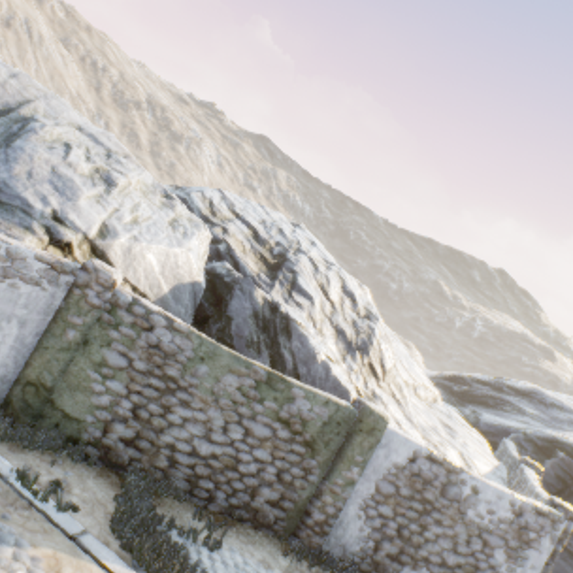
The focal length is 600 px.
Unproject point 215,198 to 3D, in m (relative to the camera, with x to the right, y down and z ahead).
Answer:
(-2.66, -3.38, 22.29)

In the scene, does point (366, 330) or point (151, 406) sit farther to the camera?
point (366, 330)

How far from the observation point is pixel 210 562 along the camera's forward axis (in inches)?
421

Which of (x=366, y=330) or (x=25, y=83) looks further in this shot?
(x=366, y=330)

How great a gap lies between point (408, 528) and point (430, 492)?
0.91m

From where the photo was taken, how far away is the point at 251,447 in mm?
12456

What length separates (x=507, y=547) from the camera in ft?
48.4

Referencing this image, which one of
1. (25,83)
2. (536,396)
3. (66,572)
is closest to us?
(66,572)

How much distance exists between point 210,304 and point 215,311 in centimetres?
31

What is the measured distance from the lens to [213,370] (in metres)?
11.9

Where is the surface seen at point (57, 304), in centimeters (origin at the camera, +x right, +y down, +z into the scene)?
(-412, 26, 1089)

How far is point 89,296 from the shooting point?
35.8ft

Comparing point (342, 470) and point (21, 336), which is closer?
point (21, 336)

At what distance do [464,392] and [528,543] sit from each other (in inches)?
800

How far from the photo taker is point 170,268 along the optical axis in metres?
14.4

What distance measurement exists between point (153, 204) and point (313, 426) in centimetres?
705

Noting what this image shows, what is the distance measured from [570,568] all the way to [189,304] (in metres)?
16.9

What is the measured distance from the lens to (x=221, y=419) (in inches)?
478

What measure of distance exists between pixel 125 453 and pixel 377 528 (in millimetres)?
5703

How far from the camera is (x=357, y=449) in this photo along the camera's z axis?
42.5ft

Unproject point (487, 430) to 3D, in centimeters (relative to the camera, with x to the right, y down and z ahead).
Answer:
(905, 631, 2838)

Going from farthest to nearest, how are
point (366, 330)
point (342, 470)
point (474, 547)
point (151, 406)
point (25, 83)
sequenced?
point (366, 330) > point (25, 83) > point (474, 547) > point (342, 470) > point (151, 406)

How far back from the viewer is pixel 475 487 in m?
14.2
